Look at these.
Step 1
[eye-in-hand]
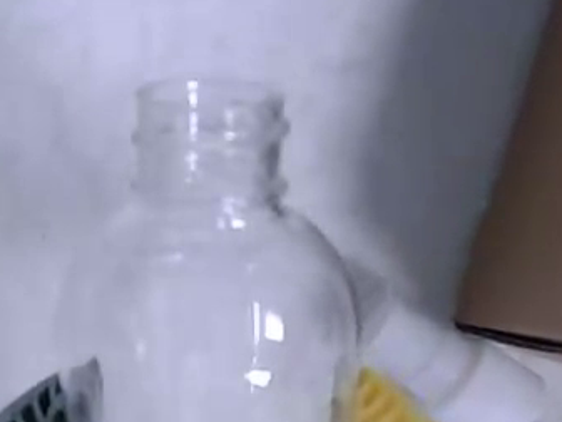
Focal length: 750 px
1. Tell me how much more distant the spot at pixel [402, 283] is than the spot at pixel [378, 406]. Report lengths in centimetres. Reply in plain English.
It's 7.0 centimeters deeper.
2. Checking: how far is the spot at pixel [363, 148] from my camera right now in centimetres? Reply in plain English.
Estimated at 18.6 centimeters.
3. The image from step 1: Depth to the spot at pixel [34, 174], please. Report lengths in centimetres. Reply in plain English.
It's 17.2 centimeters away.
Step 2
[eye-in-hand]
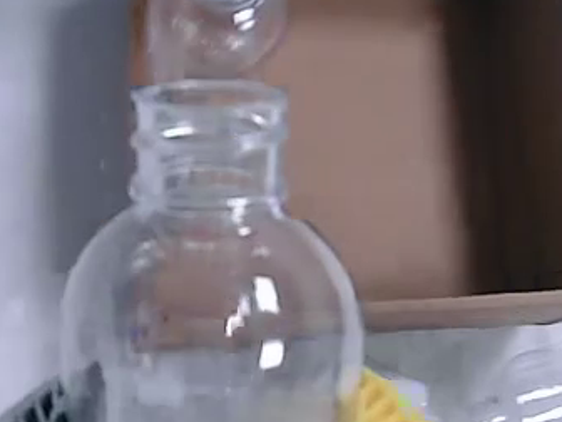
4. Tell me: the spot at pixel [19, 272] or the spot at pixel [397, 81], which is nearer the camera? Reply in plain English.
Should be the spot at pixel [19, 272].
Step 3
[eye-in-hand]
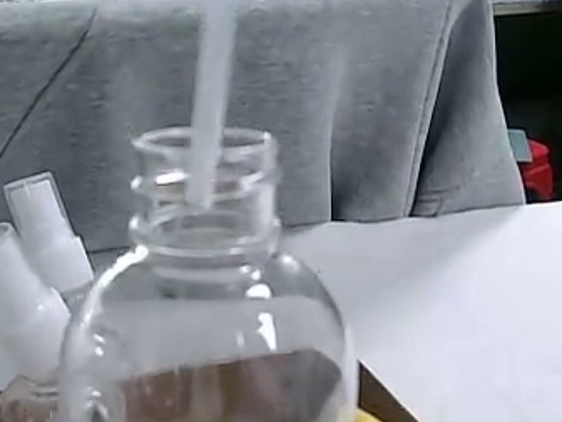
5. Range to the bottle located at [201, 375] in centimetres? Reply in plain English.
Somewhere near 9.0 centimeters.
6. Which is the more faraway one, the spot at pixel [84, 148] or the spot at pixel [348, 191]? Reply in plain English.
The spot at pixel [348, 191], I'd say.
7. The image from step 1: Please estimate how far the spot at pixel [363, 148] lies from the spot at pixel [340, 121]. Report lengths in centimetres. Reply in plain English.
I'd say 0.9 centimeters.
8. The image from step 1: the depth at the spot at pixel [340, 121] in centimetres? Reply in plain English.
That's 18.6 centimeters.
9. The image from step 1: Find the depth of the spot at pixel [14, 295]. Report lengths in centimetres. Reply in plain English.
Roughly 16.9 centimeters from the viewpoint.
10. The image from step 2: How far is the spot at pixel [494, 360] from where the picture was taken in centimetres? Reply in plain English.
29.4 centimeters, roughly.
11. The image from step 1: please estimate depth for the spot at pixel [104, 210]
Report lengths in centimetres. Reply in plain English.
The camera is 17.4 centimeters from the spot at pixel [104, 210].
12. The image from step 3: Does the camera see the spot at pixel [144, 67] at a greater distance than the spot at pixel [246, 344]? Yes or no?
Yes
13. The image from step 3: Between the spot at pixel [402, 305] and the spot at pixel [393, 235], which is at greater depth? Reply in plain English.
The spot at pixel [393, 235] is the farther one.
